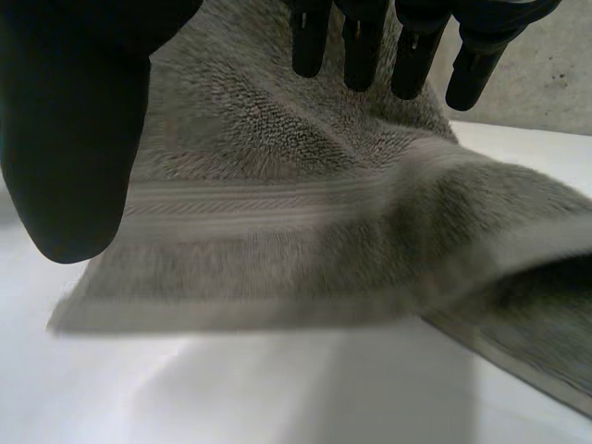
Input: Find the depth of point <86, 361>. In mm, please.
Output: Depth: 260 mm.
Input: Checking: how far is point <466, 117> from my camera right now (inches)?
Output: 23.3 in, roughly.
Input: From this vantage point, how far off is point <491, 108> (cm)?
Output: The depth is 57.3 cm.
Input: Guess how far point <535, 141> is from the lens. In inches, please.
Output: About 19.5 in from the camera.
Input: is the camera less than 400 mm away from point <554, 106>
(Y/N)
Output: N.
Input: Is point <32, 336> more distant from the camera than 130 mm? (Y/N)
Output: Y.
